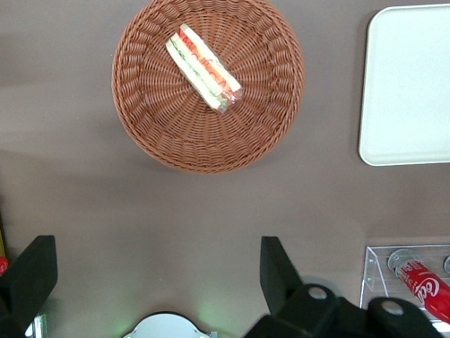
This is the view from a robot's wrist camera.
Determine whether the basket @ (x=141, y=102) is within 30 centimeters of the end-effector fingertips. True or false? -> false
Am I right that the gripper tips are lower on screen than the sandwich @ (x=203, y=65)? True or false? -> true
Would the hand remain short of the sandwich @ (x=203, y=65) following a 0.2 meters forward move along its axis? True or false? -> true
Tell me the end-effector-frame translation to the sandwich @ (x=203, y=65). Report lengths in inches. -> right by 1.4 inches, up by 3.4 inches, forward by 13.4 inches
